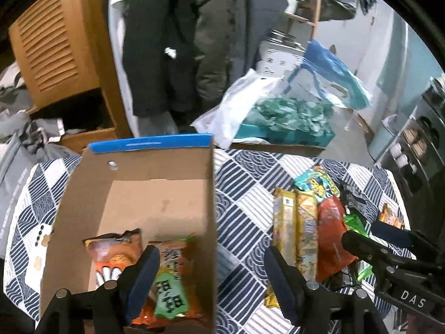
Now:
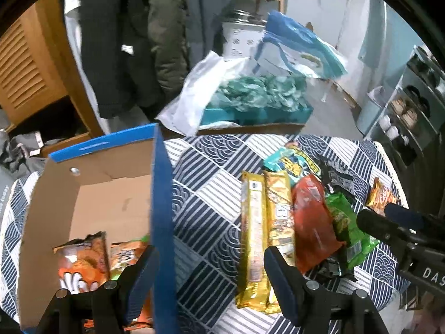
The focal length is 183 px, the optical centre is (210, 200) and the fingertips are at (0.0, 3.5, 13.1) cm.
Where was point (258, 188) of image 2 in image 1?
[290, 204]
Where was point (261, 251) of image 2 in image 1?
[290, 258]
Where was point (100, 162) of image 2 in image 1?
[142, 160]
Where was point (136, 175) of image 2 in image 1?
[178, 178]
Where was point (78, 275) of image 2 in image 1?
[118, 270]
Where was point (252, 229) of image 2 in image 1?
[284, 239]
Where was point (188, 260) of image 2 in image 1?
[227, 262]
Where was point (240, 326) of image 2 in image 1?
[266, 325]
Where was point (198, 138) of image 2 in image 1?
[238, 151]
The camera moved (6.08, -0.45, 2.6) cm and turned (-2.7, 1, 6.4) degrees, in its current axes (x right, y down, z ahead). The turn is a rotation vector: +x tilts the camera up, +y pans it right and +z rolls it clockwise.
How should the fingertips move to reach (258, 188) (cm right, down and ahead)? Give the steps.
Same point in image 1: (290, 204)
Lens distortion: too large to triangulate
Depth ≈ 28.0 cm
Right of the camera = (x − centre x) × depth ÷ focal length = (258 − 210) × 28.0 ÷ 183 = 7.3 cm
Down from the camera = (y − centre y) × depth ÷ focal length = (188 − 200) × 28.0 ÷ 183 = -1.8 cm
From the fingertips = (right, down, depth) − fingertips = (7.3, -1.8, 28.0) − (0.0, 3.5, 13.1) = (7.3, -5.3, 14.9) cm
Would the fingertips close on that exact spot? no
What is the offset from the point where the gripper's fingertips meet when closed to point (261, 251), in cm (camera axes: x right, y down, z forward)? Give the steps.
Same point in image 1: (290, 258)
Lens distortion: too large to triangulate
Depth ≈ 23.5 cm
Right of the camera ≈ 6.9 cm
Down from the camera ≈ 6.9 cm
From the fingertips = (right, down, depth) − fingertips = (6.9, 6.9, 23.5) − (0.0, 3.5, 13.1) = (6.9, 3.4, 10.4) cm
Would the fingertips close on that exact spot? no
